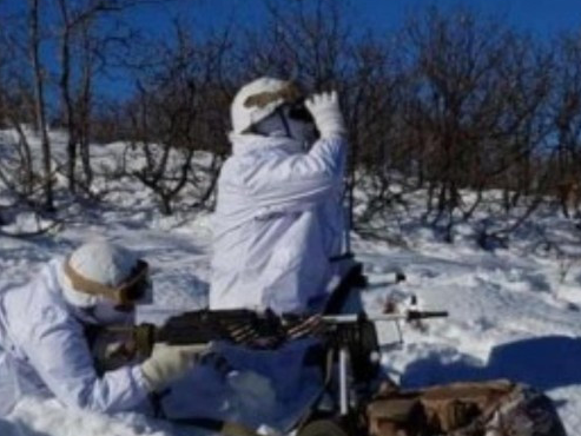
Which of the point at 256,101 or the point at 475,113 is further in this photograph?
the point at 475,113

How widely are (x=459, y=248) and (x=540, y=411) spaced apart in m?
6.77

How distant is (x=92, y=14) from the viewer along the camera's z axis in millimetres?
11539

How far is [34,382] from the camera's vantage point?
17.5ft

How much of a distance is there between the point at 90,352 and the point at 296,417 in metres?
1.04

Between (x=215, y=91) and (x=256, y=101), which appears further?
(x=215, y=91)

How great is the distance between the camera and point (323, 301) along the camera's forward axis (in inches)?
227

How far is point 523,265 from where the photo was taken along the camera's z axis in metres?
10.2

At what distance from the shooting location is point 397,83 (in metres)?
12.8

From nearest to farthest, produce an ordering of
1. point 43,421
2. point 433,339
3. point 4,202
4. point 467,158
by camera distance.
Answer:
point 43,421
point 433,339
point 4,202
point 467,158

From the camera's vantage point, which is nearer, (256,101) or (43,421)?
(43,421)

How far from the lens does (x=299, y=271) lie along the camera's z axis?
569 cm

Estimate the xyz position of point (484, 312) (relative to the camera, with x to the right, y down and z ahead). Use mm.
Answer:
(1242, 609, 7552)

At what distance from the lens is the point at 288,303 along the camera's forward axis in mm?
5699

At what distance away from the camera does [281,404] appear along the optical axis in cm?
571

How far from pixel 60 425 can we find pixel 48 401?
0.84ft

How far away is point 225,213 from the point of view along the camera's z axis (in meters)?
5.91

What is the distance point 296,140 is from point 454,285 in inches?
99.0

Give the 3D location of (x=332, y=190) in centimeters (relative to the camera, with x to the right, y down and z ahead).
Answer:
(21, -14, 574)

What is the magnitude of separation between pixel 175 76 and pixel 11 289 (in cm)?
702

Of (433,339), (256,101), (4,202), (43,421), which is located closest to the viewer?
(43,421)

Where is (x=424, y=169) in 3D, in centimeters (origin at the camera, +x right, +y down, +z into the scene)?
(145, -53, 1277)

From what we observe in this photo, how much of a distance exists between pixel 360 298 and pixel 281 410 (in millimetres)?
673
